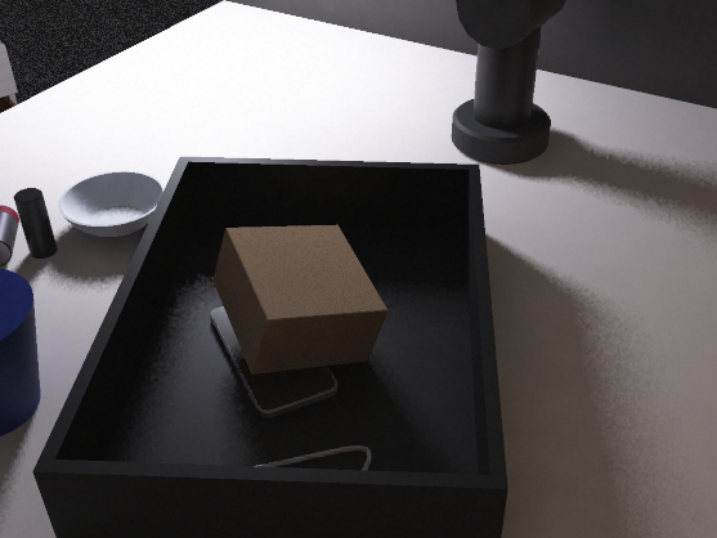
Please report the distance between the lens and the box at [297, 297].
=> About 68.4cm from the camera.
Roughly how much farther back than the cylinder at [35, 223] is the point at [305, 153]?
=> 18.7cm farther.
Give an estimate of the distance between the cylinder at [35, 223] and the box at [297, 297].
=> 31.3cm or so.
ok so the point at [97, 433] and the bowl at [111, 202], which one is further away from the camera in this shot
=> The bowl at [111, 202] is the more distant one.
What distance separates the point at [202, 162] from the camera?
=> Somewhere near 86.8cm.
